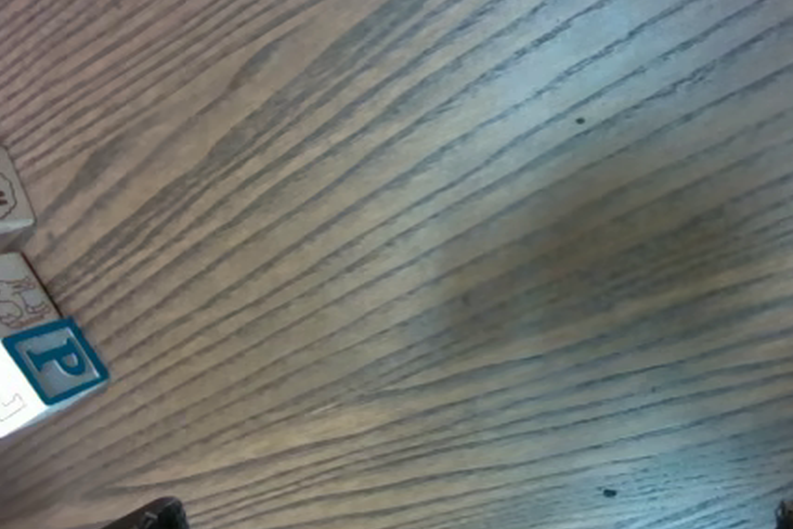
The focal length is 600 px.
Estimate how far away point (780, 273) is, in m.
0.175
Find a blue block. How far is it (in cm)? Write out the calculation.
Location: (51, 351)
Edges: (34, 326), (79, 393)
Span in pixels = sqrt((79 - 34)^2 + (393 - 326)^2) = 81 px
Physical span: about 2.9 cm
Distance from the camera = focal length * physical span / span in pixels = 600 * 2.9 / 81 = 21.5 cm
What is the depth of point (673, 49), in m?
0.166
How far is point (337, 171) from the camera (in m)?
0.197
